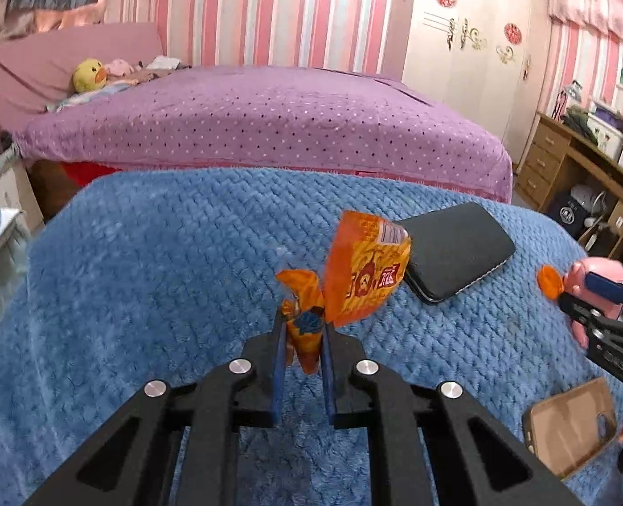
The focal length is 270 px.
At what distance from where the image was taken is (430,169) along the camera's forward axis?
2.721 ft

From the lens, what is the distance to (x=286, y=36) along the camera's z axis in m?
1.964

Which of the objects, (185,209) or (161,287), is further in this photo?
(185,209)

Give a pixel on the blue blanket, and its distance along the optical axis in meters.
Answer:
[160, 276], 0.175 meters

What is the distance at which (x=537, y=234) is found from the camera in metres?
0.281

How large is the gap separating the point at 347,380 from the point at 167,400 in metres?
0.051

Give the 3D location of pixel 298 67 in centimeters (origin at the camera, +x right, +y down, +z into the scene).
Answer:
(-10.0, -158.1, 196.7)

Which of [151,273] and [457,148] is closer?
[151,273]

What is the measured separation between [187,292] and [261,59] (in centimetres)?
270.3

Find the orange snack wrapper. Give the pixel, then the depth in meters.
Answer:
[361,271], 0.124 meters

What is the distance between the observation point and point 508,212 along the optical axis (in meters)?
0.302

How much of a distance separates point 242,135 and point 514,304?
0.770 m

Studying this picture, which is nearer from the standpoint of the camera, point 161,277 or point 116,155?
point 161,277

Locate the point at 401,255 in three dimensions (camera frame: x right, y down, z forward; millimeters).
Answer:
(47, 1, 138)

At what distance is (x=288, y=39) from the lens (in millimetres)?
1985

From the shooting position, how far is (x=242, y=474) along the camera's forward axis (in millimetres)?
100

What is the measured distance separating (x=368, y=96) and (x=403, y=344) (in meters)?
1.022

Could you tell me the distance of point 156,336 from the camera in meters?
0.144

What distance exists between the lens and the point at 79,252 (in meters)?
0.174

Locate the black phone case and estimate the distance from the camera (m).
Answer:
[459,254], 0.218 m
